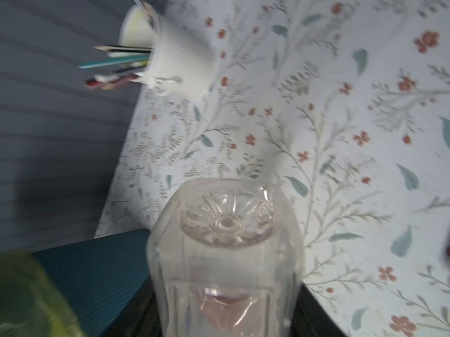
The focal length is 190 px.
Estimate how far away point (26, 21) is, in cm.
31.2
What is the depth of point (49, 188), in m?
0.488
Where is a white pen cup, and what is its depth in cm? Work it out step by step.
Pixel: (179, 69)
Endpoints: (144, 83), (183, 30)
Span in the image = sqrt((183 - 144)^2 + (83 - 30)^2) = 66 px
True span ≈ 9.3 cm
Distance = focal length * true span / span in the image = 190 * 9.3 / 66 = 26.8 cm
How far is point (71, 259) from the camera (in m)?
0.307
